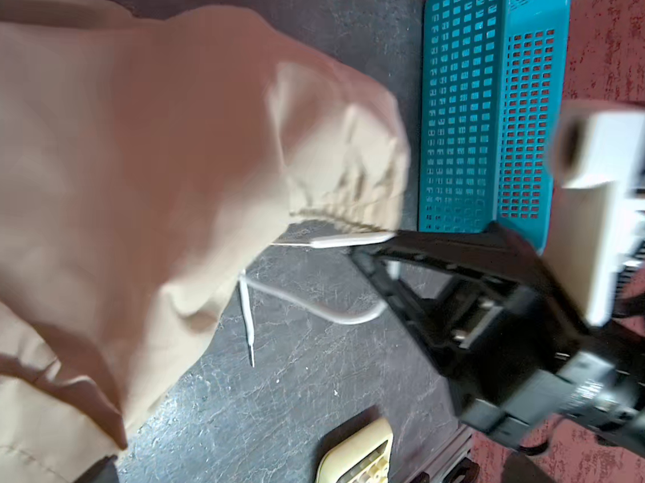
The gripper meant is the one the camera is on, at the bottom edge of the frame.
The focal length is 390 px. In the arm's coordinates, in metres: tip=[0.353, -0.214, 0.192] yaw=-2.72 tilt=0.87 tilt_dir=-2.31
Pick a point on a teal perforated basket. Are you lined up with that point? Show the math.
Teal perforated basket: pixel (499, 13)
Going straight down, the gripper lands at: (65, 319)
Offset right in the image: about 0.365 m
Offset up in the image: about 0.227 m
Image right, in the arm's axes = (cos(yaw), sin(yaw)) = (cos(-2.72), sin(-2.72)) = (-0.912, -0.409)
Image up, in the arm's axes = (-sin(yaw), cos(yaw)) = (0.409, -0.912)
Move = offset right * image right + offset up * image up = 0.365 * (-0.912, -0.409) + 0.227 * (0.409, -0.912) = (-0.240, -0.356) m
Target = tip + move = (0.353, -0.214) + (-0.240, -0.356) = (0.113, -0.570) m
Length of the move = sqrt((-0.240)^2 + (-0.356)^2) = 0.429 m
Lined up (within 0.02 m)? 0.429 >= 0.02, so no
